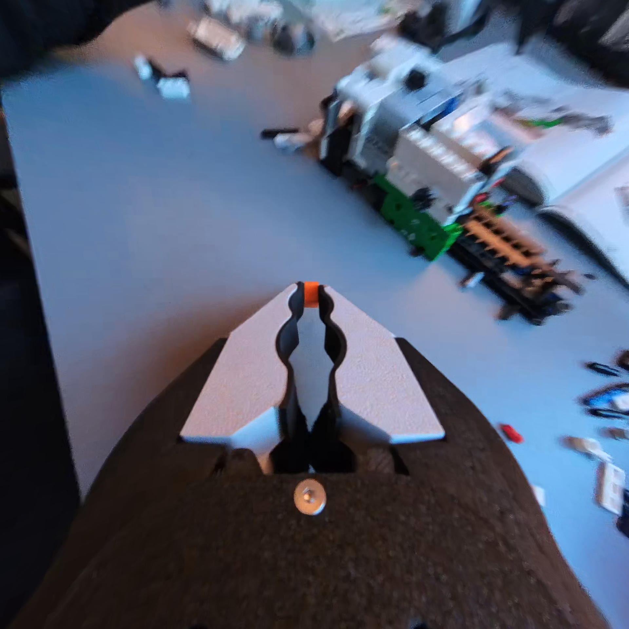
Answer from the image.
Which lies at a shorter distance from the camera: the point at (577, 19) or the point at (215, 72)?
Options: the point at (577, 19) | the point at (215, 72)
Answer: the point at (215, 72)
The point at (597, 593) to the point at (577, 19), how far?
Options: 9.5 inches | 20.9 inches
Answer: 20.9 inches
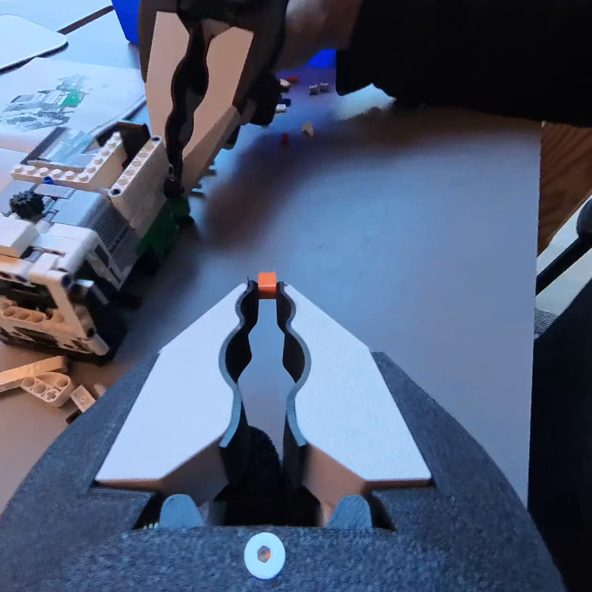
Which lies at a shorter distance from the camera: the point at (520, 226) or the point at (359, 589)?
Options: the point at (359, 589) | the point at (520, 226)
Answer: the point at (359, 589)
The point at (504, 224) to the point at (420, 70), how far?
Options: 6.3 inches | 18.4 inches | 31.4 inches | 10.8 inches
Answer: 6.3 inches
